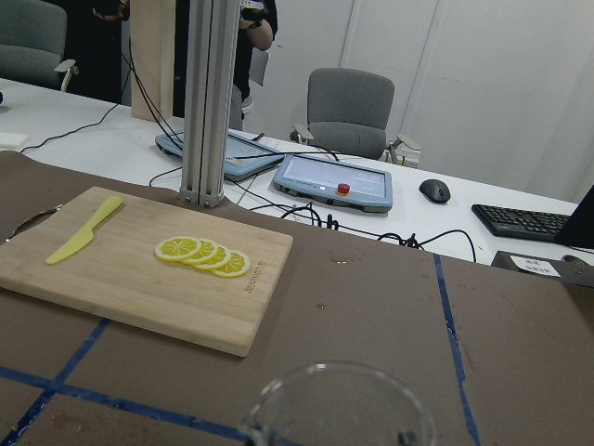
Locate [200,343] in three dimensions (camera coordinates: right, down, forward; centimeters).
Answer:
(-10.5, 13.0, 45.9)

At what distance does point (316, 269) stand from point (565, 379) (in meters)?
0.34

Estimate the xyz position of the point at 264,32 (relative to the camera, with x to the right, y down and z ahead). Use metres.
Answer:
(-0.125, -0.690, 1.571)

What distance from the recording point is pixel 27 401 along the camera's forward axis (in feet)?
1.22

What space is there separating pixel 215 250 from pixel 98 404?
23.2cm

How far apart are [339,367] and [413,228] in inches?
23.40

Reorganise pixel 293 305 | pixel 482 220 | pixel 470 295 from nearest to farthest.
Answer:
pixel 293 305, pixel 470 295, pixel 482 220

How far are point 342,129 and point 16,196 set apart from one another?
5.279 feet

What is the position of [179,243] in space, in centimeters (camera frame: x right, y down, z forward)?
(-15.9, 3.0, 57.4)

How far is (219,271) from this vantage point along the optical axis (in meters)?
0.54

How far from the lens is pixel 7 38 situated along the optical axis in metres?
2.26

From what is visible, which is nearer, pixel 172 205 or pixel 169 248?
pixel 169 248

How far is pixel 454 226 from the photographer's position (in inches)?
41.18

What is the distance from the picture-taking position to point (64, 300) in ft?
1.54

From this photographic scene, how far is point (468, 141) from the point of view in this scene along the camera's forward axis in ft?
8.19

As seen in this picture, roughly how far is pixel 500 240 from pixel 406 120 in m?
1.60

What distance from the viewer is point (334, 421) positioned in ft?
1.34

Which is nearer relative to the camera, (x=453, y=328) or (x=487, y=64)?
(x=453, y=328)

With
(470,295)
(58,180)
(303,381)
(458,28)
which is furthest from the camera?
(458,28)

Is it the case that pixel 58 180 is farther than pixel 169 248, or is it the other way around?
pixel 58 180

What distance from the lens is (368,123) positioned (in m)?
2.12

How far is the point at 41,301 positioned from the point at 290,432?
30.9 centimetres

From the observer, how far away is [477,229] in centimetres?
105.4
